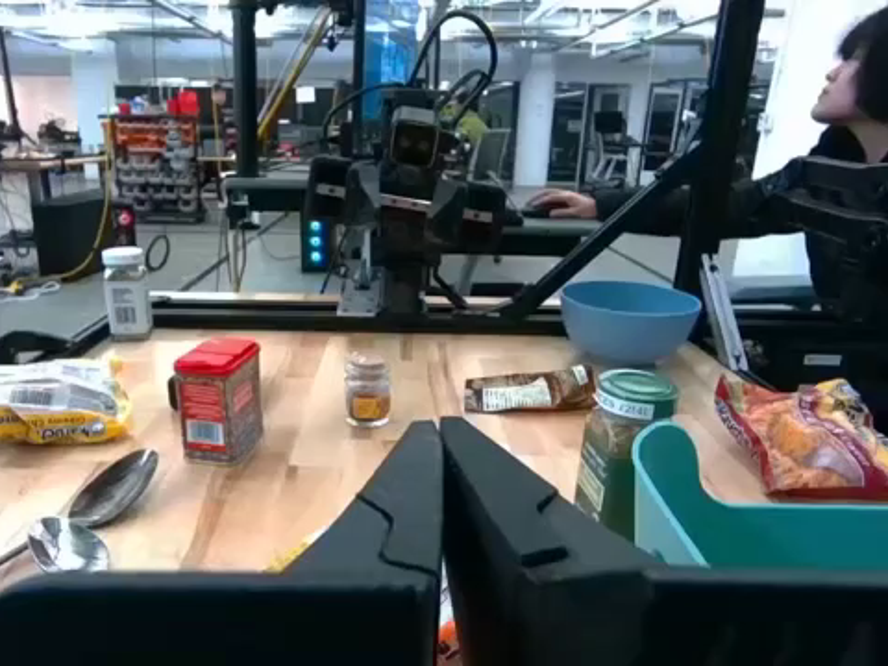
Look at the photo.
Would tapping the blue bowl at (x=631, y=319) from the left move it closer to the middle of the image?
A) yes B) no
B
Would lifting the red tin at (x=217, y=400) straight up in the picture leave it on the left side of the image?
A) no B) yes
B
